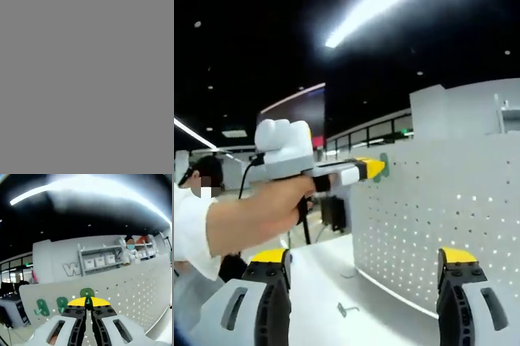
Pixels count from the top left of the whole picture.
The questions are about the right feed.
[request] Who is nearer to the camera, the plate at (477, 209) or the white table at (317, 279)?
[reply] The plate.
[request] Report the depth value at the surface at (389, 131). Report lengths in cm.
[reply] 414.9 cm.
[request] Guess how far the surface at (299, 117) is from the lens. Report lengths in cm.
[reply] 74.6 cm.
[request] How far off is the surface at (403, 234) from whoever took this picture (cm)?
[reply] 27.4 cm.
[request] Tell me if the surface at (360, 223) is farther away than the surface at (434, 154). (yes/no)
[reply] Yes.
[request] How far away does the surface at (285, 165) sit from the point where this was shot (cm)?
[reply] 17.6 cm.
